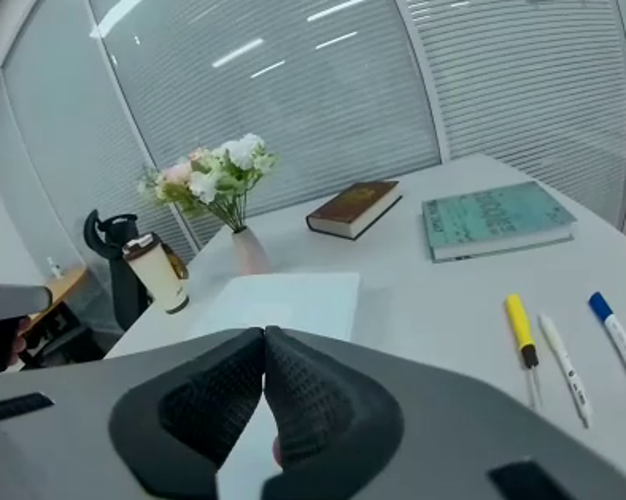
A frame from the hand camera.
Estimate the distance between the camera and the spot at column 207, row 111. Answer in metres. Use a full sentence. From where the picture was taken, the spot at column 207, row 111 is about 0.745 m away.
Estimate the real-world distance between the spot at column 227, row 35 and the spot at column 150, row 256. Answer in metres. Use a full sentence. In the real scene, the spot at column 227, row 35 and the spot at column 150, row 256 are separated by 0.780 m, point to point.
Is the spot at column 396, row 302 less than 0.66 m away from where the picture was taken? Yes.
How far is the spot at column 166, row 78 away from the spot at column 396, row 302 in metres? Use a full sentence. Going straight from the spot at column 166, row 78 to the spot at column 396, row 302 covers 1.052 m.
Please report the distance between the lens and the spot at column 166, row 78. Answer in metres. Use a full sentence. The spot at column 166, row 78 lies at roughly 0.667 m from the camera.
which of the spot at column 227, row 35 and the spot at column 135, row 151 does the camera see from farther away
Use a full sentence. Of the spot at column 227, row 35 and the spot at column 135, row 151, the camera is farther from the spot at column 135, row 151.
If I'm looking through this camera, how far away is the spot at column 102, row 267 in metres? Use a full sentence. From the viewpoint of this photo, the spot at column 102, row 267 is 1.290 m away.
